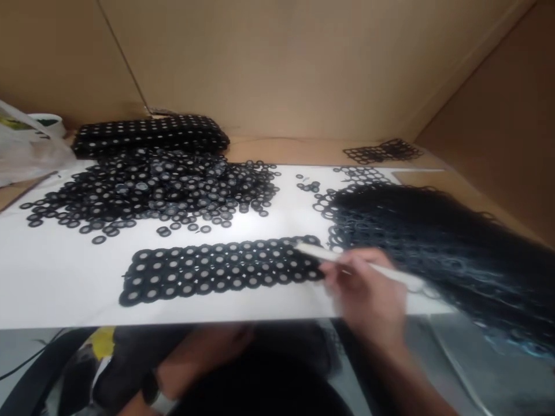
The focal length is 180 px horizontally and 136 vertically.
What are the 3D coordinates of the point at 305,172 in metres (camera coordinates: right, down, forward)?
(0.068, -0.120, 0.479)

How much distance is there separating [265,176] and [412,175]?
403mm

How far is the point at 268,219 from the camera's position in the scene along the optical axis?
0.350 m

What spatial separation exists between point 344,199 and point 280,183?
147 mm

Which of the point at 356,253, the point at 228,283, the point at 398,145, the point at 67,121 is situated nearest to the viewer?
the point at 356,253

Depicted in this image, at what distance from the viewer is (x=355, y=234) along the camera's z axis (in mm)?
350

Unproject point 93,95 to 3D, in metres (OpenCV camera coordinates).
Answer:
(-0.462, -0.375, 0.408)

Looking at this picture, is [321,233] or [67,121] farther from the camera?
[67,121]

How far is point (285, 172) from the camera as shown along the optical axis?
0.466m

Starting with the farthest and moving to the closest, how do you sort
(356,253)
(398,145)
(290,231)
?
(398,145) → (290,231) → (356,253)

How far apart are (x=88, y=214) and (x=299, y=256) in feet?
1.244

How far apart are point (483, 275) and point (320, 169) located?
37.5 centimetres

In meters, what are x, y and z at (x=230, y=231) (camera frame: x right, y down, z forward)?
(-0.085, 0.054, 0.316)

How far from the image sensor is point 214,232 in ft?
1.012

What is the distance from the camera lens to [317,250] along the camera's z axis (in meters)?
0.249

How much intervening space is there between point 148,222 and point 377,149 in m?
0.671

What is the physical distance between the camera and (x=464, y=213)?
1.373ft

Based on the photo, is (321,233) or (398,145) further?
(398,145)

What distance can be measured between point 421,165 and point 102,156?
820 mm

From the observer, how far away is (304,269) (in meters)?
0.292

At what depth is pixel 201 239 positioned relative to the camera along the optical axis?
296 millimetres

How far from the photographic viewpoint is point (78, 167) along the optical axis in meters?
0.360

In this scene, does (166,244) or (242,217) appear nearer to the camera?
(166,244)
